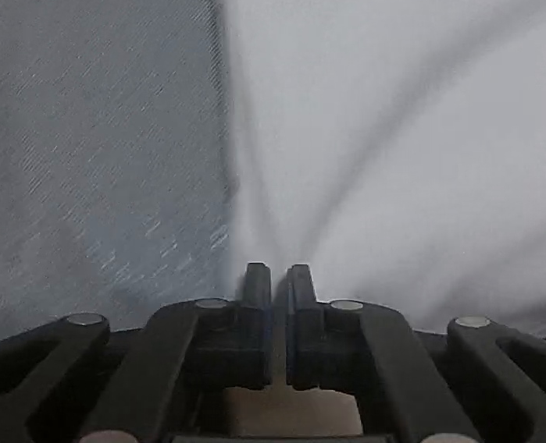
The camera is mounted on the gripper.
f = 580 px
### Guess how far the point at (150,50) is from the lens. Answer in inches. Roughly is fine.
Its depth is about 8in.

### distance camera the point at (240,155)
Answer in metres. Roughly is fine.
0.20m from the camera.

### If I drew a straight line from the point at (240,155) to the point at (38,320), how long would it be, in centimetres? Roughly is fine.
Close to 9cm.

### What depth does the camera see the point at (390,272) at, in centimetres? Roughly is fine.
Depth: 18cm.

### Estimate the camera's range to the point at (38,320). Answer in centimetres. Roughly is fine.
Close to 17cm.

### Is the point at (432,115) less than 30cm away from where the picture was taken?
yes

